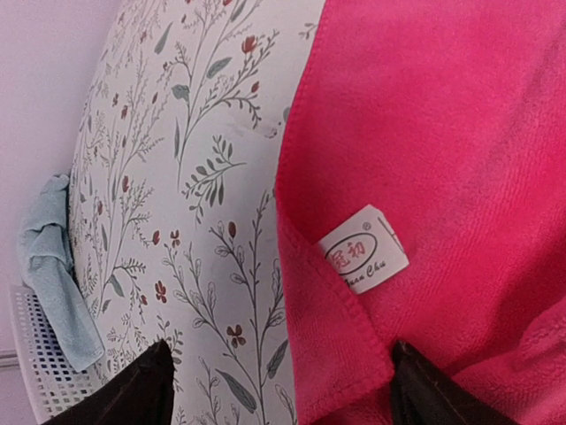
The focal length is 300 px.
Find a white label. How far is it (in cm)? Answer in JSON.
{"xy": [364, 251], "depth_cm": 10.5}
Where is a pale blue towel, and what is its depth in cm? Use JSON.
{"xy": [44, 247], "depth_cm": 31.5}
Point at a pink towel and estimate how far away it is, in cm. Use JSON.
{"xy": [429, 112], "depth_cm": 9.3}
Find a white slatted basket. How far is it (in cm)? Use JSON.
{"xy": [56, 387], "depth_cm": 24.4}
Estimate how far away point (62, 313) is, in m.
0.295
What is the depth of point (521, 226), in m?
0.072
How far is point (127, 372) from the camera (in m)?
0.069
